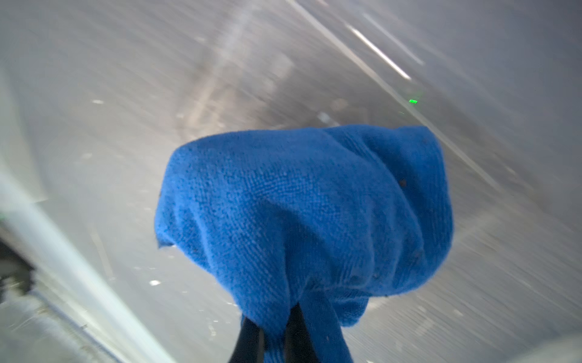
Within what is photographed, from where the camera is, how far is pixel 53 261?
0.276 metres

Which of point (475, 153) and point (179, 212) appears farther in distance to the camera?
point (475, 153)

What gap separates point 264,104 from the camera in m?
0.139

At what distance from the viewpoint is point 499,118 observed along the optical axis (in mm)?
106

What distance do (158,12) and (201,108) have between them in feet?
0.214

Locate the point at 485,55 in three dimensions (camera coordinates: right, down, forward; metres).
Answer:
(0.101, -0.059, 0.101)

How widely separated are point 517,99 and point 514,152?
25 mm

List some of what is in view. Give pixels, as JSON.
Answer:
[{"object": "bunched blue cloth", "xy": [308, 214]}]

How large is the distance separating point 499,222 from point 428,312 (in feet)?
0.246

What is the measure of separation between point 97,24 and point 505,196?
11.75 inches

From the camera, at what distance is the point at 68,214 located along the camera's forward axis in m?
0.236

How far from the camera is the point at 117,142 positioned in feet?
0.608

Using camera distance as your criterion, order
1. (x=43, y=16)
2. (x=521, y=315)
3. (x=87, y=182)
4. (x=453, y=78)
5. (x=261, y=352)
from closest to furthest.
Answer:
(x=261, y=352), (x=453, y=78), (x=521, y=315), (x=43, y=16), (x=87, y=182)

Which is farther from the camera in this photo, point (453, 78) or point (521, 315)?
point (521, 315)

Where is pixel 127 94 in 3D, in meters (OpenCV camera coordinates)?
(-0.127, -0.068, 0.168)

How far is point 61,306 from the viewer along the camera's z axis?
0.997 ft

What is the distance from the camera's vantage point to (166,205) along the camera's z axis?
74 mm

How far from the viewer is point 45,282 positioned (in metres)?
0.298
